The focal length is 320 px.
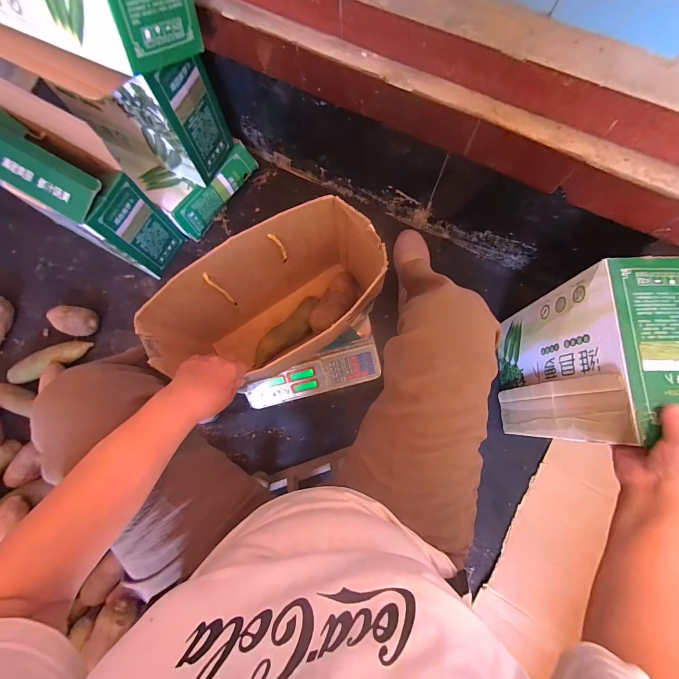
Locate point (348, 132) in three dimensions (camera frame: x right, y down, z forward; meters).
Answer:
(0.017, -0.409, 0.639)

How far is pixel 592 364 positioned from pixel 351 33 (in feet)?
1.92

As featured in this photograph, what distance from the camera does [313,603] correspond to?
0.760 ft

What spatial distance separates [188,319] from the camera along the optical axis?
22.72 inches

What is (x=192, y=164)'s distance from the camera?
0.69 meters

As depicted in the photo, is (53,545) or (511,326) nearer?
(53,545)

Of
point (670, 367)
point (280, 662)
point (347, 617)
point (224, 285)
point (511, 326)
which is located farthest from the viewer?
point (511, 326)

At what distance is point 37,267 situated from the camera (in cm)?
84.5

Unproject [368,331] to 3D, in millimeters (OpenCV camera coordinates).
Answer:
(65, -18, 730)

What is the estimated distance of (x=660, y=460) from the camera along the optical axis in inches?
14.68

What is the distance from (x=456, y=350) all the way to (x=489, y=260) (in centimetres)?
55.2

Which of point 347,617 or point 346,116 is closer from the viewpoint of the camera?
point 347,617

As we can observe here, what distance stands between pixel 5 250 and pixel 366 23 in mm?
1045

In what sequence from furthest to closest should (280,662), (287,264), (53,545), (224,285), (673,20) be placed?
(287,264) > (224,285) > (673,20) > (53,545) > (280,662)

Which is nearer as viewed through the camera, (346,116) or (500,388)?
(346,116)

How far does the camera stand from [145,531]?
0.34 m

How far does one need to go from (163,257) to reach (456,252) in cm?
75.3

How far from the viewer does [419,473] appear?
365 mm

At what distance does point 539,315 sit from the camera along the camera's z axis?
0.61m

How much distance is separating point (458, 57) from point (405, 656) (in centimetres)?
61.6

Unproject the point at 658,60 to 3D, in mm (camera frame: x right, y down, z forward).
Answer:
(357, -312, 369)

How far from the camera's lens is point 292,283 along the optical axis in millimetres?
706

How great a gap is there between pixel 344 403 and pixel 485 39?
667 mm
